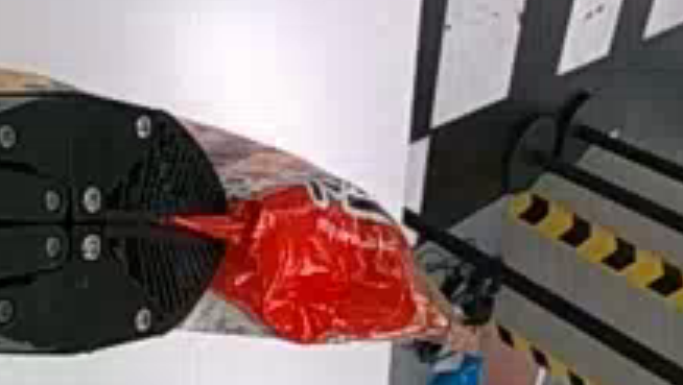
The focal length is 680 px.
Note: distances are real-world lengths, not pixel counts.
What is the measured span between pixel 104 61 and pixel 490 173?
2128 mm

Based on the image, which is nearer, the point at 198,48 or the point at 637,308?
the point at 198,48

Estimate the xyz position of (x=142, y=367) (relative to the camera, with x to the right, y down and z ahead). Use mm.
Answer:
(-149, 135, 539)

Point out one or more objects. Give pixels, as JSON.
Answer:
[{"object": "bag", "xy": [321, 270]}]

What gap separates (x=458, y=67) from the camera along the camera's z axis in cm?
200.1

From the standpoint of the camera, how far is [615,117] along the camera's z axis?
3.07 metres

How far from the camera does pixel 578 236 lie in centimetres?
244.0

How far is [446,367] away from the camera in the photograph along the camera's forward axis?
2.80 meters

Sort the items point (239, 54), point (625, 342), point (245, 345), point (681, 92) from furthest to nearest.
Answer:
1. point (681, 92)
2. point (625, 342)
3. point (245, 345)
4. point (239, 54)

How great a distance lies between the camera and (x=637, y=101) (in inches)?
125.45

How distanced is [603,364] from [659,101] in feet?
5.28

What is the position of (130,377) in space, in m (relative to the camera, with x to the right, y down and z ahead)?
(-0.157, 0.140, 0.533)

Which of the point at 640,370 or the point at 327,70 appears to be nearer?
the point at 327,70

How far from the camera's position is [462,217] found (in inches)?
95.46

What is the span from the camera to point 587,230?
242.0 centimetres

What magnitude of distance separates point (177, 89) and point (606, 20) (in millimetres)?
2473

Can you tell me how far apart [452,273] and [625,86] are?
1281 millimetres

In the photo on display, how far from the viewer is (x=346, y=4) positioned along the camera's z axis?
523mm
